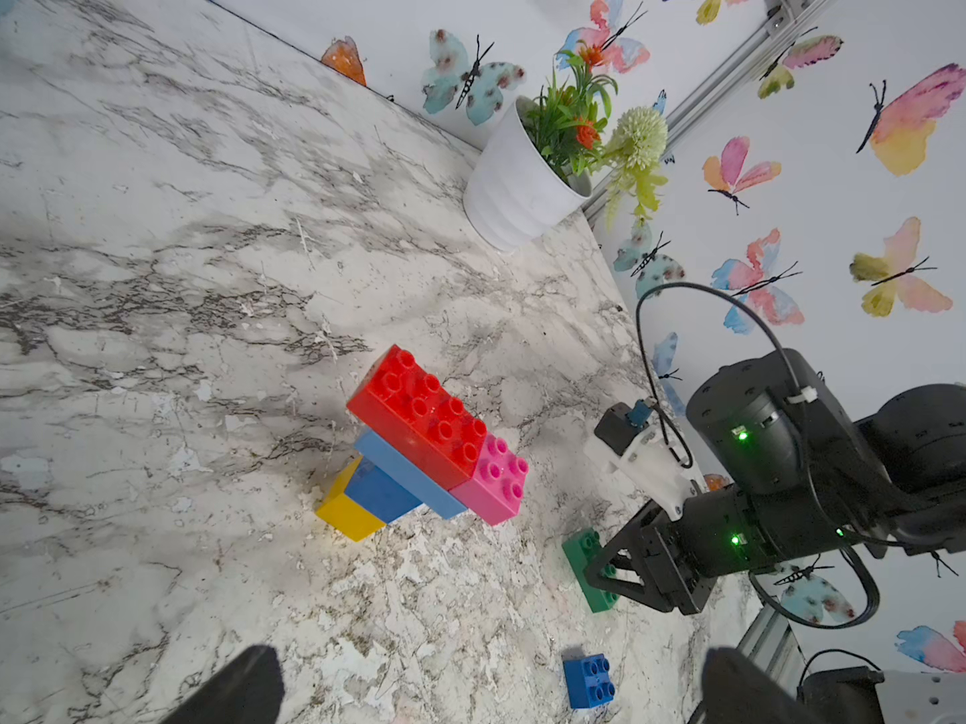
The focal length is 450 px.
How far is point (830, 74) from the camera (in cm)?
65.2
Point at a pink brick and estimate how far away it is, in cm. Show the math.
Position in the image: (493, 492)
Opposite edges: (477, 513), (515, 454)
Apparent span = sqrt((515 - 477)^2 + (513 - 454)^2) = 70 px
Physical span ≈ 3.5 cm
Depth = focal length * physical span / apparent span = 450 * 3.5 / 70 = 22.5 cm
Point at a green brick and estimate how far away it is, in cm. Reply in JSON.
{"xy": [596, 595], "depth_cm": 40.4}
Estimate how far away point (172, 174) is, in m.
0.308
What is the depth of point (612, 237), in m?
0.882
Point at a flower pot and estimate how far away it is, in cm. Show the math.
Position in the image: (519, 199)
Opposite edges: (482, 153), (552, 226)
Apparent span = sqrt((552 - 482)^2 + (226 - 153)^2) = 101 px
Physical span ≈ 10.9 cm
Depth = focal length * physical span / apparent span = 450 * 10.9 / 101 = 48.6 cm
